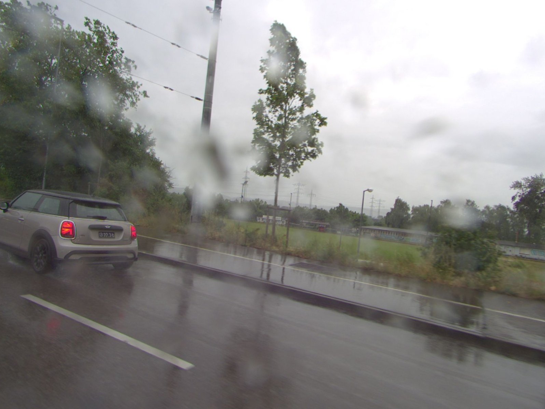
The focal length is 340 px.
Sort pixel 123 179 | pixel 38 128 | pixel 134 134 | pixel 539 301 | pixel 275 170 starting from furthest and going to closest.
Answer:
pixel 134 134 > pixel 38 128 > pixel 123 179 > pixel 275 170 > pixel 539 301

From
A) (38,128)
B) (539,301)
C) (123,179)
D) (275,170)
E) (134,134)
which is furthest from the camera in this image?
(134,134)

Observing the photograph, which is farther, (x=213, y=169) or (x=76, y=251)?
(x=213, y=169)

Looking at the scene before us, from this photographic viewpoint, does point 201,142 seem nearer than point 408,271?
No

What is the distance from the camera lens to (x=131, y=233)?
6.20 metres

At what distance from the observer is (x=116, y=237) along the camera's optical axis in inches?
237

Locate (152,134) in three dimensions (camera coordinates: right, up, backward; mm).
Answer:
(-9725, 5423, -27556)

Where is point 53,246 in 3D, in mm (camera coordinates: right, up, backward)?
(-3613, -667, -5633)

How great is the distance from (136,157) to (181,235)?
11.8 metres

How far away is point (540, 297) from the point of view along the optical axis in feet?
26.7

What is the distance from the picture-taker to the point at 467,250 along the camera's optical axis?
9.74 m

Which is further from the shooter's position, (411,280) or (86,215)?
(411,280)

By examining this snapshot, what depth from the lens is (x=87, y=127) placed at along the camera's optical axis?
20.7m

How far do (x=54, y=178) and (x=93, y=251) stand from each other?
71.8 ft

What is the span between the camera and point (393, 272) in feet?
32.6

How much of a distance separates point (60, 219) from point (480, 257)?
11.1 metres

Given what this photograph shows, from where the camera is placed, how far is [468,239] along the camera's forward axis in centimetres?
1049

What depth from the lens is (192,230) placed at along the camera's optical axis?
14129mm

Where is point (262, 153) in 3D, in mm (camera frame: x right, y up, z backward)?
(-365, 1764, -12210)

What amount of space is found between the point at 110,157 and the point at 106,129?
3.45 m

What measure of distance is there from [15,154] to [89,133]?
22.7ft

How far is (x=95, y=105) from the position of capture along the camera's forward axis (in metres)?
22.3

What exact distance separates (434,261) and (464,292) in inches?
43.2
